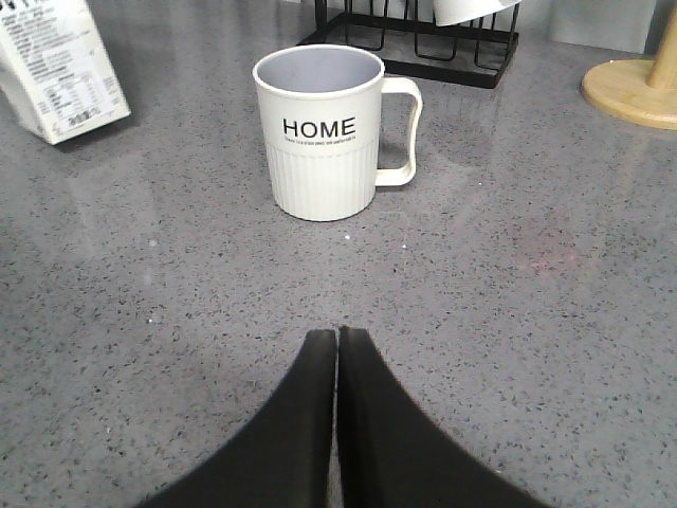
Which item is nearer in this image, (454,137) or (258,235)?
(258,235)

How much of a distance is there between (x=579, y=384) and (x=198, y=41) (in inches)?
23.11

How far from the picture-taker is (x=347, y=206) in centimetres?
36.2

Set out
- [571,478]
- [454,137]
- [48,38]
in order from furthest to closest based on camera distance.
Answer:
1. [454,137]
2. [48,38]
3. [571,478]

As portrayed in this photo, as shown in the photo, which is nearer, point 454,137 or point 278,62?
point 278,62

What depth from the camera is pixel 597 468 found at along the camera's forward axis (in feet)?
0.76

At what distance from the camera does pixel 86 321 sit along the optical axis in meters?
0.30

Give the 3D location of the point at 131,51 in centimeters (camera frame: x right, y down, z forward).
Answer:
(-24.6, -23.0, 63.6)

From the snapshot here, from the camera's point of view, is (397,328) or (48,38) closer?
(397,328)

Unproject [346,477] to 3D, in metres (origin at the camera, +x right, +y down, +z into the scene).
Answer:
(0.002, 0.041, 0.092)

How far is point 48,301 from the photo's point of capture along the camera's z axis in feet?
1.04

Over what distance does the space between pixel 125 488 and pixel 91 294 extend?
131mm

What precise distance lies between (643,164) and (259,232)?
0.31 metres

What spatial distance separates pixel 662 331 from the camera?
287mm

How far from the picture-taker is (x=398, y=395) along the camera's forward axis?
0.09 meters

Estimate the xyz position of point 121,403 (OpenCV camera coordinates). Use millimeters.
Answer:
(-106, 80, 261)

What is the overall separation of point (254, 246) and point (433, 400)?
0.16 metres

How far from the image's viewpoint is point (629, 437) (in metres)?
0.24

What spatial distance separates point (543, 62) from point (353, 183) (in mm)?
347

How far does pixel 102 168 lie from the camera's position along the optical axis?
1.422 feet

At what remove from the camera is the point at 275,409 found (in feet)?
0.26

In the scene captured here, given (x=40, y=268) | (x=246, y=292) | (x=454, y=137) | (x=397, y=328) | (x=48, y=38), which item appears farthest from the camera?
(x=454, y=137)
